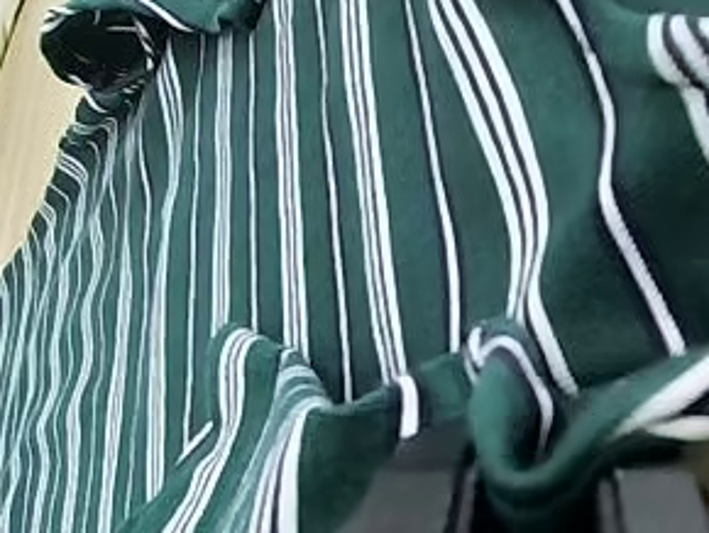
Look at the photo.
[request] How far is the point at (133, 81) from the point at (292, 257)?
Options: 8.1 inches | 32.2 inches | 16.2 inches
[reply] 8.1 inches
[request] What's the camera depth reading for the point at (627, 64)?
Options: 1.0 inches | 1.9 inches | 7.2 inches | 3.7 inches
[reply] 3.7 inches
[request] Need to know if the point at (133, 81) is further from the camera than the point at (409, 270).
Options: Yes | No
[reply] Yes
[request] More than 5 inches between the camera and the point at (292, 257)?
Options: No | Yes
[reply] Yes
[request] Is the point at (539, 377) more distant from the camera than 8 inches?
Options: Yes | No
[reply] No
